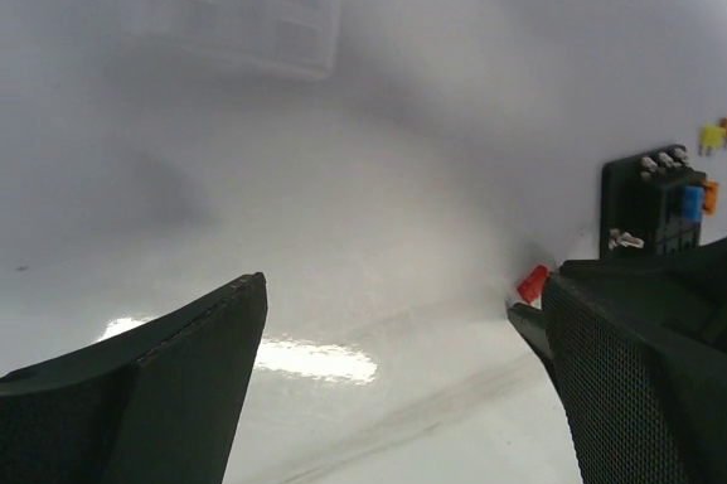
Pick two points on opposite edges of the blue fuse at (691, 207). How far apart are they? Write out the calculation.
True span ~ 1.9 cm
Edges: (691, 220), (693, 187)
Span in the image = sqrt((693 - 691)**2 + (220 - 187)**2) = 33 px
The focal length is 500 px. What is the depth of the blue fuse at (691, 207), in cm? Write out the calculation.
Distance = focal length * true span / span in the image = 500 * 1.9 / 33 = 28.8 cm
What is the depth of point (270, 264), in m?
0.185
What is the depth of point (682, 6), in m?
0.271
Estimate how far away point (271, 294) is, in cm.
18.8
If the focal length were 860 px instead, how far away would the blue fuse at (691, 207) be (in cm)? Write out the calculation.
Distance = focal length * true span / span in the image = 860 * 1.9 / 33 = 49.5 cm
